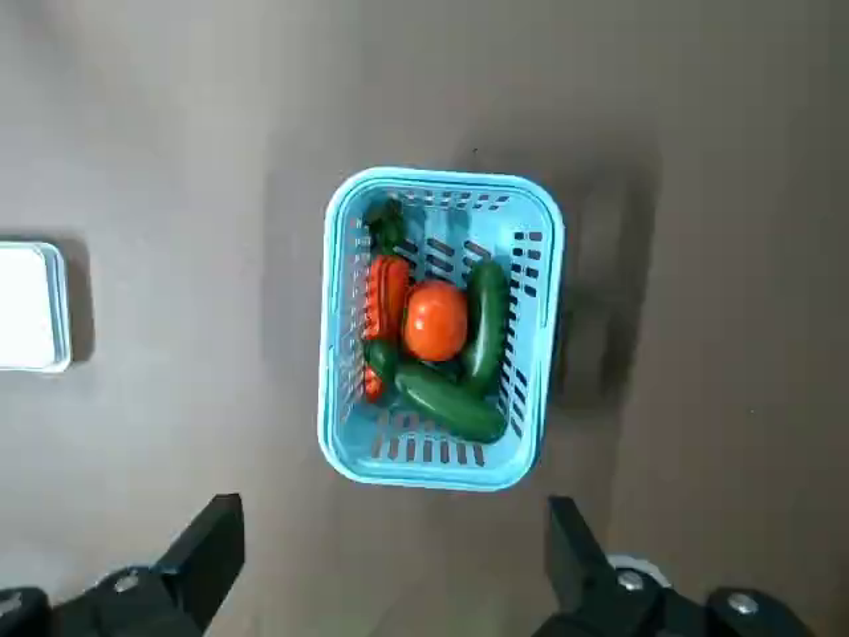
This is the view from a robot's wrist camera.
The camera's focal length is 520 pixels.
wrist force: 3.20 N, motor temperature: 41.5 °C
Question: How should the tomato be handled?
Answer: Grip it gently so that it doesn't get bruised or squashed.

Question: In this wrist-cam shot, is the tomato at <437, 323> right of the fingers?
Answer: Yes

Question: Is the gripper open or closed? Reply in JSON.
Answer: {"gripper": "open"}

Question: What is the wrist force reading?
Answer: The wrist force reading is 3.20 N.

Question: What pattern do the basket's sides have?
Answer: The basket's sides have rows of small slots cut through them.

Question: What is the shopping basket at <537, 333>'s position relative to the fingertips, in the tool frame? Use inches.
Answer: 4.1 in right, 0.4 in up and 11.4 in forward in the hand's frame.

